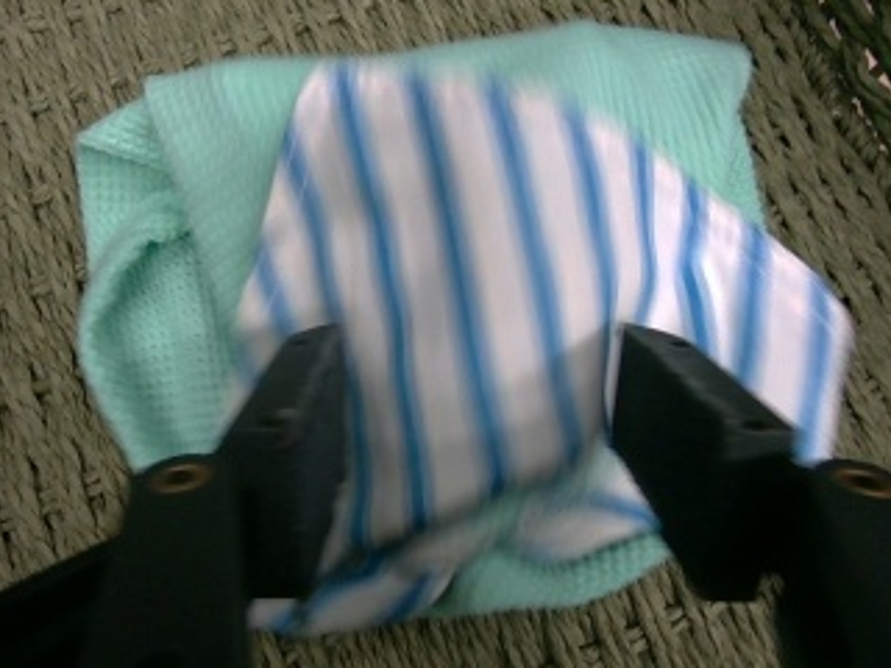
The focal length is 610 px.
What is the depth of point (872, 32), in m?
0.150
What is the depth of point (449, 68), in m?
0.130
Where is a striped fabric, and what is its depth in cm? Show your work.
Location: (483, 229)
Edge pixels: (240, 354), (843, 310)
Apparent size = sqrt((843 - 240)**2 + (354 - 310)**2) = 605 px
True size ~ 11.9 cm
Depth = focal length * true size / apparent size = 610 * 11.9 / 605 = 12.0 cm
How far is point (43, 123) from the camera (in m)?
0.161
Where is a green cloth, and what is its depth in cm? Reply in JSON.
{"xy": [176, 160], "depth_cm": 12.7}
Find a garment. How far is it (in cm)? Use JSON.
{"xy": [480, 313], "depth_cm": 11.2}
